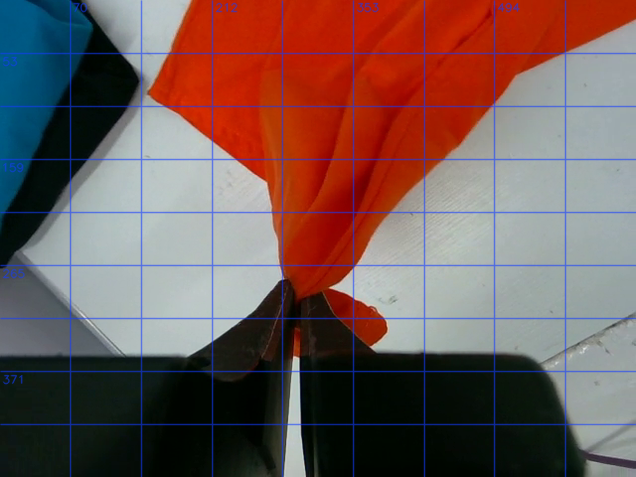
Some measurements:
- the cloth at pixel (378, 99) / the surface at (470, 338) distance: 238 mm
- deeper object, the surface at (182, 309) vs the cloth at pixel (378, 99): the surface at (182, 309)
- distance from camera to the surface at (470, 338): 372 mm
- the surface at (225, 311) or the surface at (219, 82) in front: the surface at (219, 82)
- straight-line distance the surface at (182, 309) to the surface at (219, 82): 230 mm
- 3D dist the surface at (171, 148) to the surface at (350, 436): 372 mm
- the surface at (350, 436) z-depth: 29 mm
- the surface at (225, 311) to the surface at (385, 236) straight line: 183 mm
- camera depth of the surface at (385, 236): 354 mm
